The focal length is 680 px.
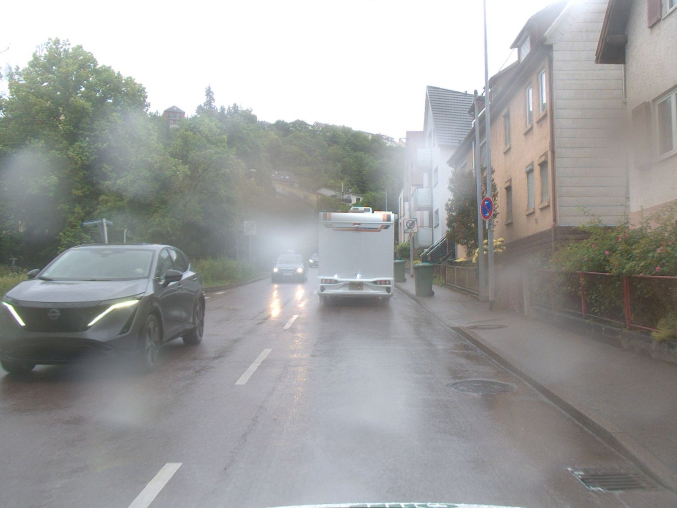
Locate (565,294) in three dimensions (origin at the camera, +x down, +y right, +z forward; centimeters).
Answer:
(72, 424, 1263)

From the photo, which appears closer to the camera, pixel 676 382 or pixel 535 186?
pixel 676 382

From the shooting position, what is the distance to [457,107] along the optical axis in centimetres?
4877

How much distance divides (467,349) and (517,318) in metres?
4.24

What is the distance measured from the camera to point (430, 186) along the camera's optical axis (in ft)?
169

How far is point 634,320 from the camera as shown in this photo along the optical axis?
10065mm

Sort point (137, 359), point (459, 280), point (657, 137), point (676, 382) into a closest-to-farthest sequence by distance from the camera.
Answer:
point (676, 382) → point (137, 359) → point (657, 137) → point (459, 280)

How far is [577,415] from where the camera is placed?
644 centimetres

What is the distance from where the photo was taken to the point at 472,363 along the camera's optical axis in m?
9.57

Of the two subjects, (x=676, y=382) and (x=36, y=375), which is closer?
(x=676, y=382)

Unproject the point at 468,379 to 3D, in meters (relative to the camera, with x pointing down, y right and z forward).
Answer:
(1.45, 1.58, 8.22)

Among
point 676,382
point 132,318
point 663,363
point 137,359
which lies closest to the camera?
point 676,382

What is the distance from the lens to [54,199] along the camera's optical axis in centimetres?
4390

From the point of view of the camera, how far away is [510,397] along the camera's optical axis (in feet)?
23.9

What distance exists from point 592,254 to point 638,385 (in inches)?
170

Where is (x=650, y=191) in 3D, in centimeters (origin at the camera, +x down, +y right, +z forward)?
(-126, 663, 1425)

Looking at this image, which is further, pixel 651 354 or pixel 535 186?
pixel 535 186

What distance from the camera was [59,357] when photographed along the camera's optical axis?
28.1 ft

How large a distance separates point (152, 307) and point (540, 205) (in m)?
16.2

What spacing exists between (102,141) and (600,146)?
28.2m

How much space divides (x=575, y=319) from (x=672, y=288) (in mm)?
2935

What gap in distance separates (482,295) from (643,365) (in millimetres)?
12428

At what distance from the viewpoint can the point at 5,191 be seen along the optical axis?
37.9 metres
